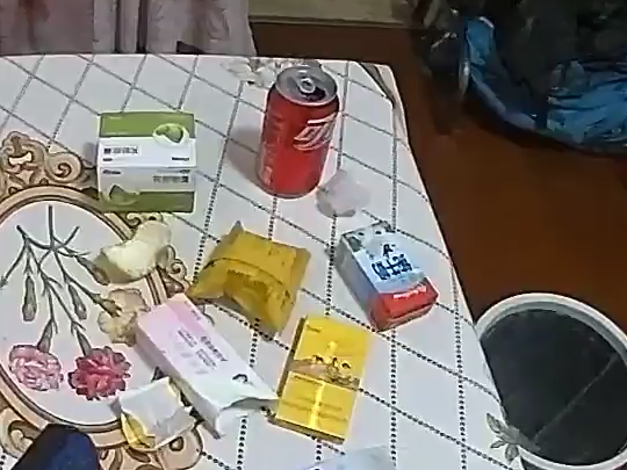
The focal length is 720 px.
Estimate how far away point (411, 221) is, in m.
0.644
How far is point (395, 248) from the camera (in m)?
0.599
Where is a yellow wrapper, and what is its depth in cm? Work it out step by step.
Position in the image: (250, 272)
Edges: (209, 255), (296, 296)
Size in the image = √((296 - 209)² + (296 - 255)²) = 96 px
Real size ≈ 7.6 cm
Depth = focal length × real size / size in the image = 720 × 7.6 / 96 = 57.0 cm
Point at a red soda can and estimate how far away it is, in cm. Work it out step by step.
Position in the image: (302, 105)
Edges: (287, 196), (309, 64)
Size in the image = √((309 - 287)² + (196 - 64)²) = 134 px
Real size ≈ 11.5 cm
Depth = focal length × real size / size in the image = 720 × 11.5 / 134 = 61.8 cm
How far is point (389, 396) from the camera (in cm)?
51.6
